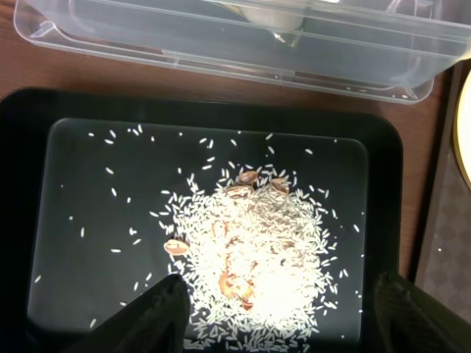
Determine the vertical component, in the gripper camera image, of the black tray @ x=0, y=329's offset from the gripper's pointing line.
Down 11.4 centimeters.

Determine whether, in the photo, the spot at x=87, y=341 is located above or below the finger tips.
Below.

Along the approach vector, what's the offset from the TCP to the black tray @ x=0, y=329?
7.4 centimeters.

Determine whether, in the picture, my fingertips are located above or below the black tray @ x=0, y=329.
Above.

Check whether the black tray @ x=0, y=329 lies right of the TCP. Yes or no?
No.

